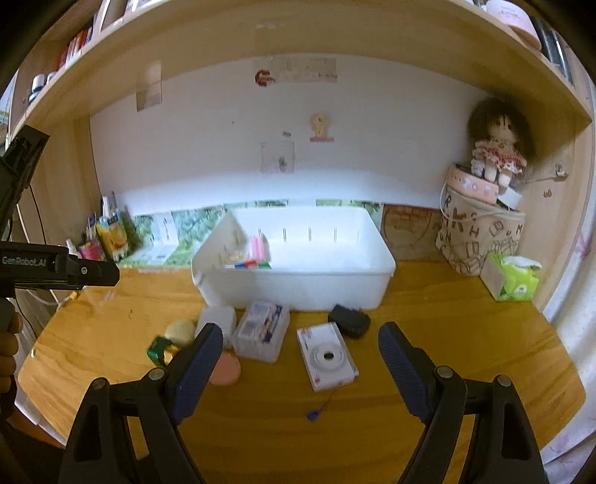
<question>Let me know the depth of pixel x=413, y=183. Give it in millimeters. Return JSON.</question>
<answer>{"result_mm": 460}</answer>
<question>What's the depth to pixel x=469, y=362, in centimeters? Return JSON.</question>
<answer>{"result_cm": 24.8}</answer>
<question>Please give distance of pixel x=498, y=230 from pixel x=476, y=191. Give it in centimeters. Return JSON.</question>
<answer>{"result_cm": 9.9}</answer>
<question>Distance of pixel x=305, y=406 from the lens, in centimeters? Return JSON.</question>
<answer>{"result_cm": 22.8}</answer>
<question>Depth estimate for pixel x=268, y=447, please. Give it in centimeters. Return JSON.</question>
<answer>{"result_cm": 18.4}</answer>
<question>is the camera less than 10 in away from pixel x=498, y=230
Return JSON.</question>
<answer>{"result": false}</answer>
